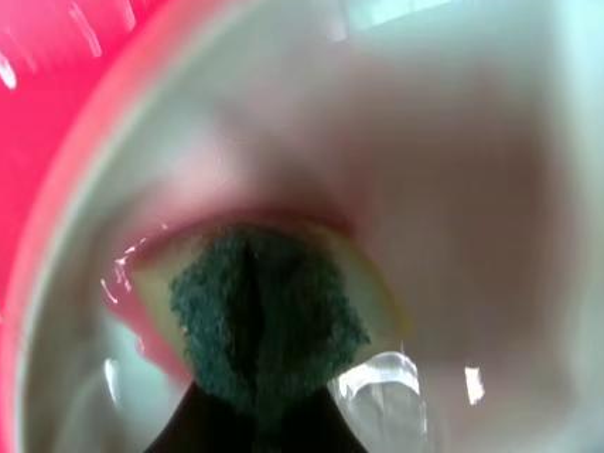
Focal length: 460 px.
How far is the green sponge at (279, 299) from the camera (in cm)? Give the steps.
Physical span ≈ 3.2 cm
Edge pixels: (201, 386), (323, 252)
Span in the image = sqrt((323 - 201)^2 + (386 - 252)^2) = 181 px
Distance from the camera = focal length * physical span / span in the image = 460 * 3.2 / 181 = 8.1 cm
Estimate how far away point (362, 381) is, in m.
0.111
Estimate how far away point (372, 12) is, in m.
0.080
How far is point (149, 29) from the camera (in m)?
0.073
